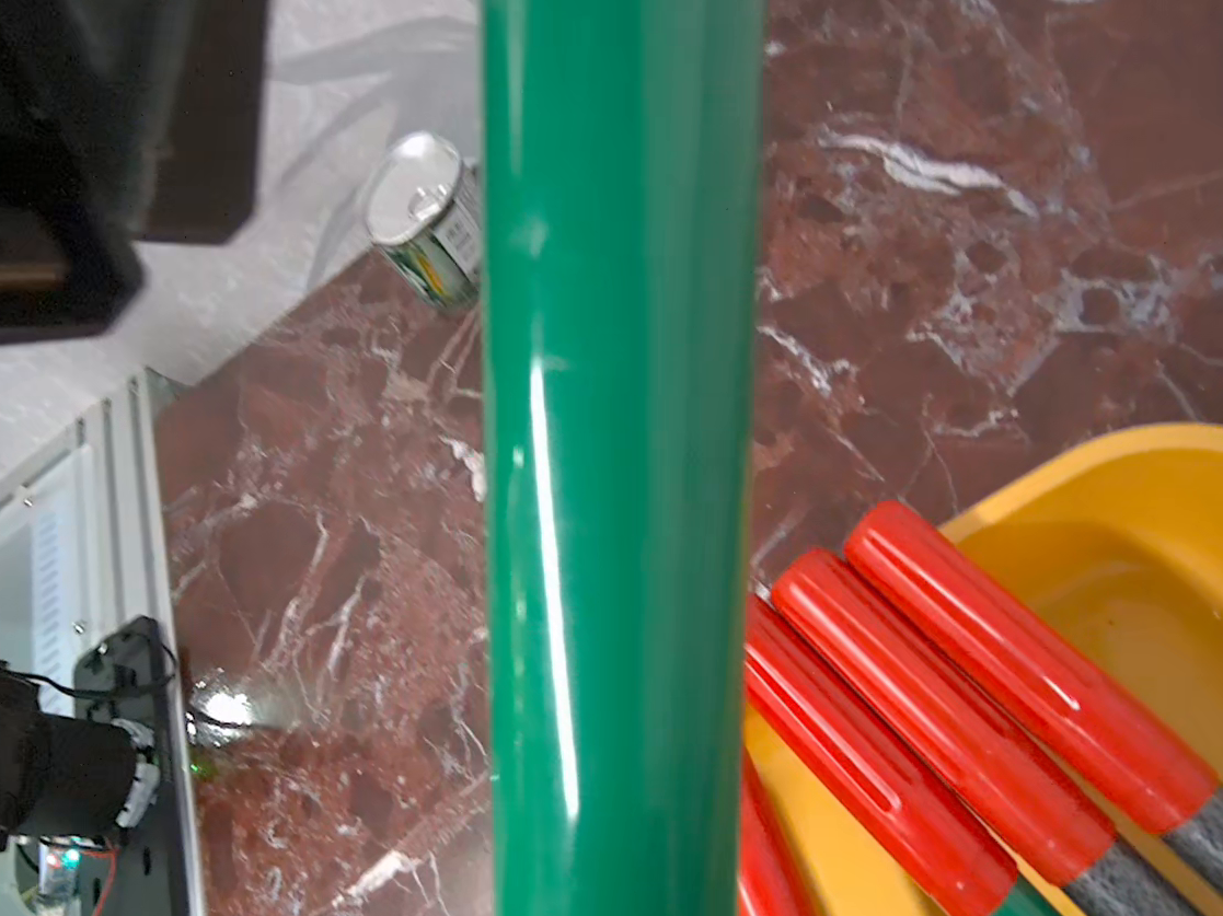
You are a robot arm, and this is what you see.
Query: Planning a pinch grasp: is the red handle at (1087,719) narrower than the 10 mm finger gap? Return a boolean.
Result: False
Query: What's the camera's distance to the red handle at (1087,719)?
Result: ~20.3 cm
